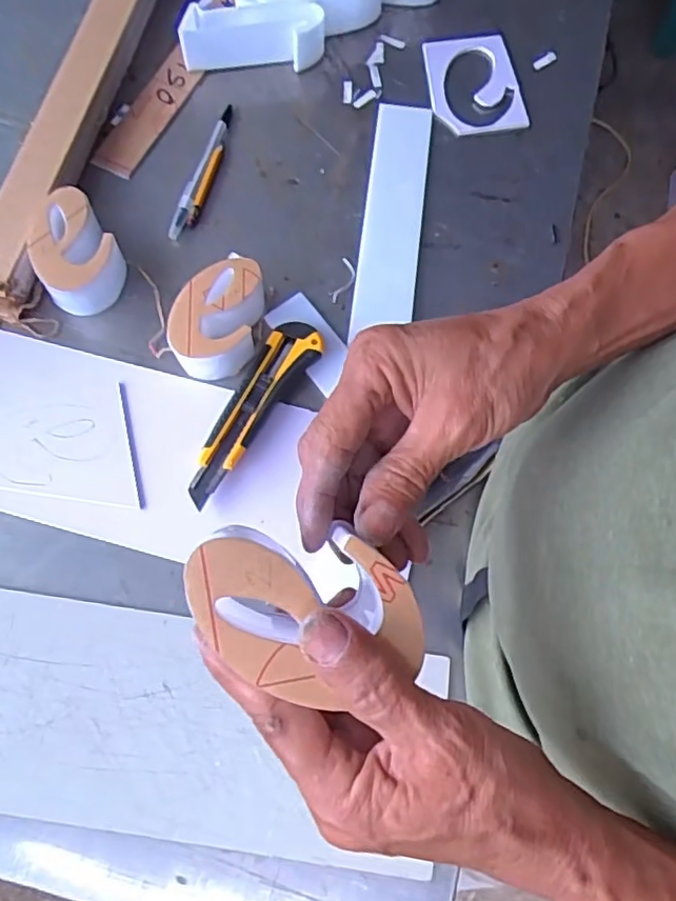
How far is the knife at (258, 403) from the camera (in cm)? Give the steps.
Edge pixels: (314, 327), (187, 492)
Physical size across the view ≈ 16.1 cm
Apparent size = √((314 − 187)² + (492 − 327)²) = 208 px
Focal length ≈ 640 px
Distance from the camera = focal length × physical size ÷ apparent size = 640 × 16.1 ÷ 208 = 49.5 cm
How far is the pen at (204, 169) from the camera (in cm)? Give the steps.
Edge pixels: (231, 105), (174, 241)
Physical size across the view ≈ 13.2 cm
Apparent size = √((231 − 174)² + (241 − 105)²) = 147 px
Distance from the camera = focal length × physical size ÷ apparent size = 640 × 13.2 ÷ 147 = 57.5 cm
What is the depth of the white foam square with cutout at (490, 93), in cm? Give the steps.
Edge pixels: (468, 37), (482, 133)
Physical size across the view ≈ 9.3 cm
Apparent size = √((482 − 468)² + (133 − 37)²) = 97 px
Distance from the camera = focal length × physical size ÷ apparent size = 640 × 9.3 ÷ 97 = 61.4 cm
